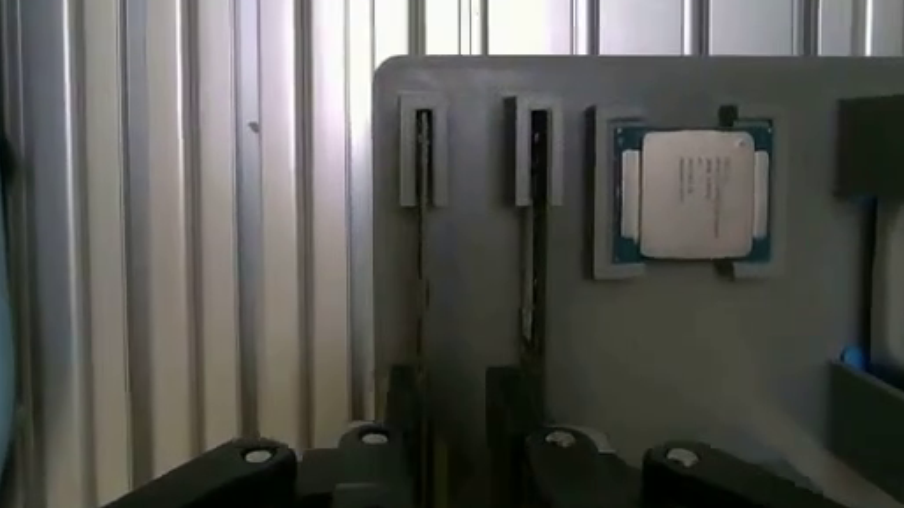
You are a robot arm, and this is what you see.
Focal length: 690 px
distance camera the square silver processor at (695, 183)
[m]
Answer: 0.226
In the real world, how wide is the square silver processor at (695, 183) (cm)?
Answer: 4.8
